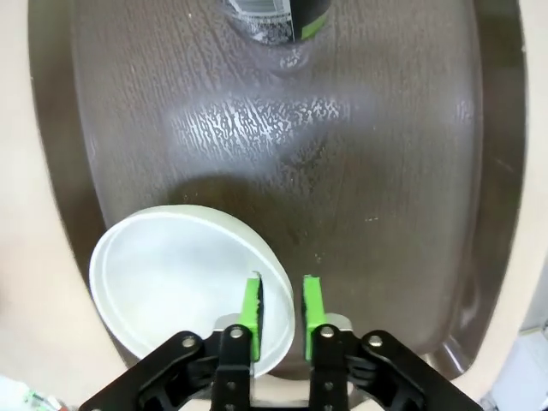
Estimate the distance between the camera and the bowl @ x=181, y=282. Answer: ~171 mm.
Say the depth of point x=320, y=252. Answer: ~191 mm.
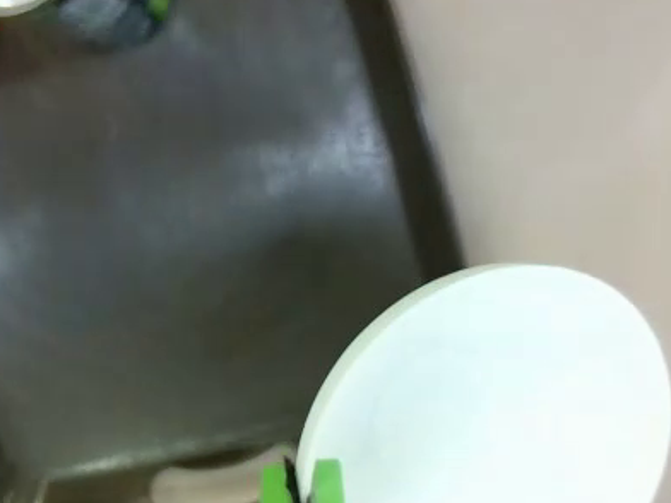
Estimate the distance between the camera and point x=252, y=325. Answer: ~299 mm.
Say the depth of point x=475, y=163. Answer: ~312 mm.
